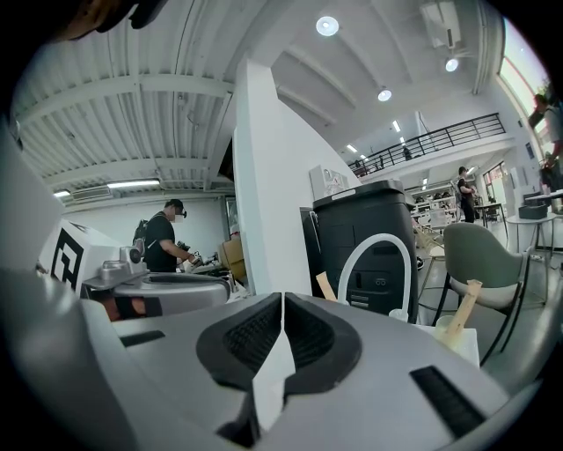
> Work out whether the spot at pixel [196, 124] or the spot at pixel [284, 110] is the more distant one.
The spot at pixel [284, 110].
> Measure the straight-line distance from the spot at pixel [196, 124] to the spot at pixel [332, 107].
5.19 m.
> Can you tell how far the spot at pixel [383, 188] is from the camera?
0.48 m.
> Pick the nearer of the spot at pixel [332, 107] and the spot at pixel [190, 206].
The spot at pixel [190, 206].
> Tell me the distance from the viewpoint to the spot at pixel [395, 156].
3.90 m.
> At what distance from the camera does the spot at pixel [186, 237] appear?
2.87 m.
